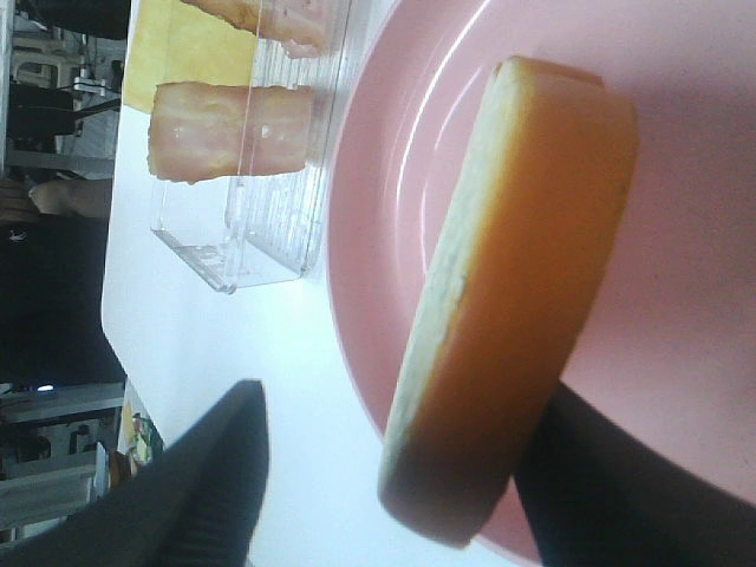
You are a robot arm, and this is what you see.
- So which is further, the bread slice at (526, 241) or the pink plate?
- The pink plate.
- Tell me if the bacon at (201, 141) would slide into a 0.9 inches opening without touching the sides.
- No.
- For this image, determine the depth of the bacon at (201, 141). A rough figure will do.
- 11 inches.
